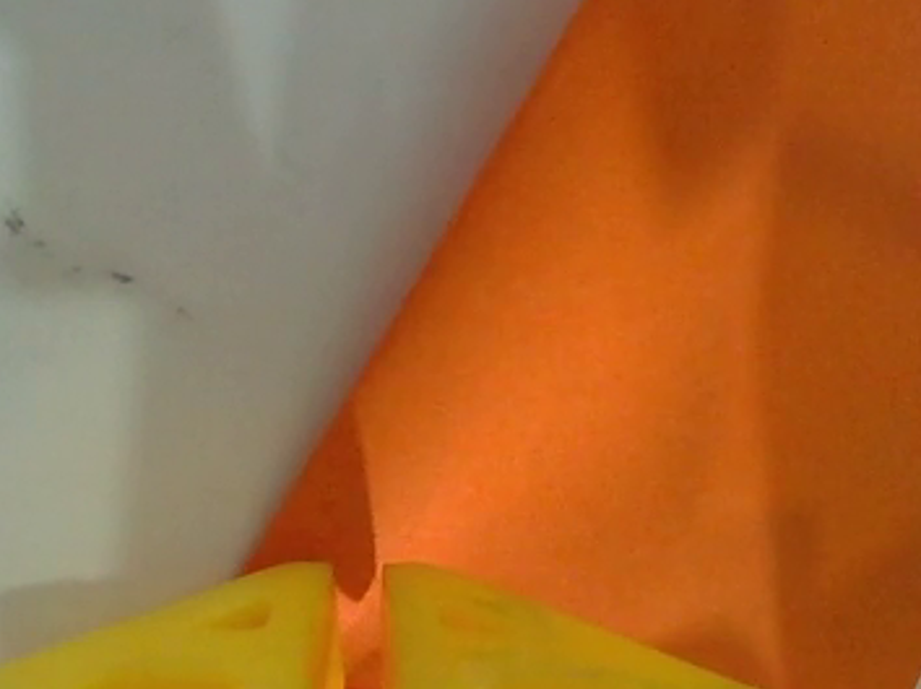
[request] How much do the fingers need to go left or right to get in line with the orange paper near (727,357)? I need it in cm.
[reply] That's 3.9 centimetres right.
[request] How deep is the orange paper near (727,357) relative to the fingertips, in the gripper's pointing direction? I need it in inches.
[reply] 0.9 inches.
